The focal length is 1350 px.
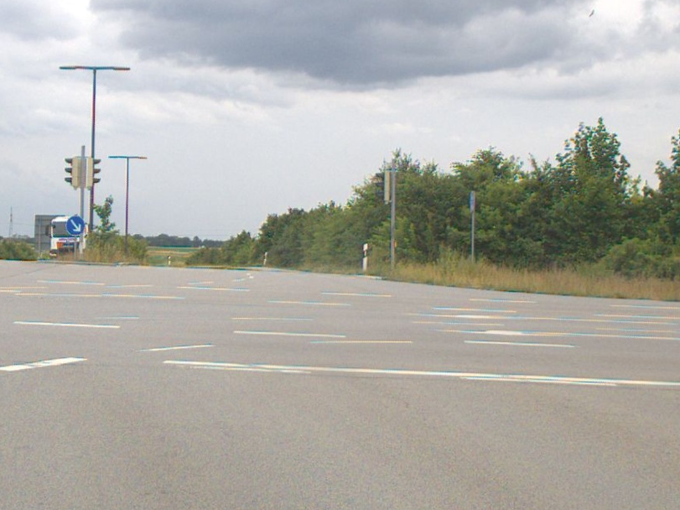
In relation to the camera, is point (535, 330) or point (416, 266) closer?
point (535, 330)

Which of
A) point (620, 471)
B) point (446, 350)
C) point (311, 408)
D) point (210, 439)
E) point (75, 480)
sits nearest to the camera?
point (75, 480)

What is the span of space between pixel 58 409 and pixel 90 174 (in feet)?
110

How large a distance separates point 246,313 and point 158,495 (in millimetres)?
13426

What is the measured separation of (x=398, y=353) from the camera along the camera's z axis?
625 inches

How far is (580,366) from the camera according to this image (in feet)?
50.5

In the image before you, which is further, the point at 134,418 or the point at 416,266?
the point at 416,266

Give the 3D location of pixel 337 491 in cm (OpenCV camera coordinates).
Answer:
(-2, 130, 786)

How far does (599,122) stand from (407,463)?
134 ft

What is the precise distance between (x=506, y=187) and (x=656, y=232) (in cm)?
583

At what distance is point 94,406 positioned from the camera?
10662 millimetres

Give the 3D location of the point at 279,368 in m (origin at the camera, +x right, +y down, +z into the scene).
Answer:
(-0.61, 1.10, 13.80)

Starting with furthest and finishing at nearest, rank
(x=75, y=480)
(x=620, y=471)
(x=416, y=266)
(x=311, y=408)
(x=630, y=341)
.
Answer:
(x=416, y=266)
(x=630, y=341)
(x=311, y=408)
(x=620, y=471)
(x=75, y=480)

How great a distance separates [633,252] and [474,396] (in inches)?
1334

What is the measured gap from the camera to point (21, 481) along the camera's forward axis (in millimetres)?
7641

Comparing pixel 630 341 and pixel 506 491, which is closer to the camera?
pixel 506 491

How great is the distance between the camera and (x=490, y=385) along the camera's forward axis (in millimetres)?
13199

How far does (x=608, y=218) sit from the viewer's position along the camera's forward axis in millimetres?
47160

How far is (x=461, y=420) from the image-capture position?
10905mm

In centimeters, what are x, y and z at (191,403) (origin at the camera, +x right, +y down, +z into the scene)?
(-122, 117, 1110)

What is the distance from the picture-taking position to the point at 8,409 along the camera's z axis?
10.3 m

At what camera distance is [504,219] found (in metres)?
49.0

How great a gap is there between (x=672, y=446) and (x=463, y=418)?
1.69 m
